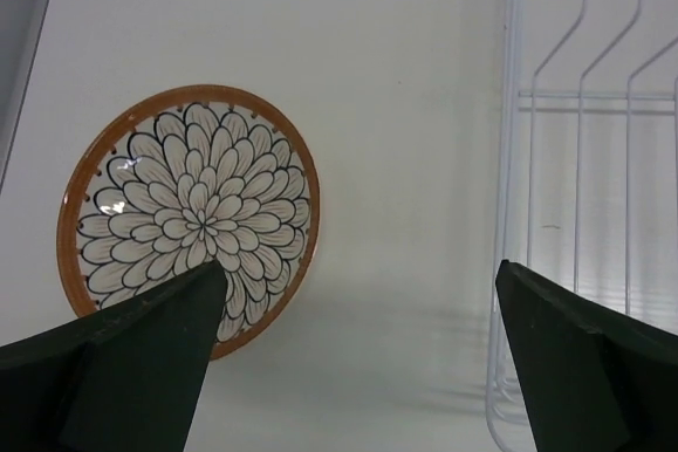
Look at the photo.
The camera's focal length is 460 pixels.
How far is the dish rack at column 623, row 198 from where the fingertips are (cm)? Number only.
24.1
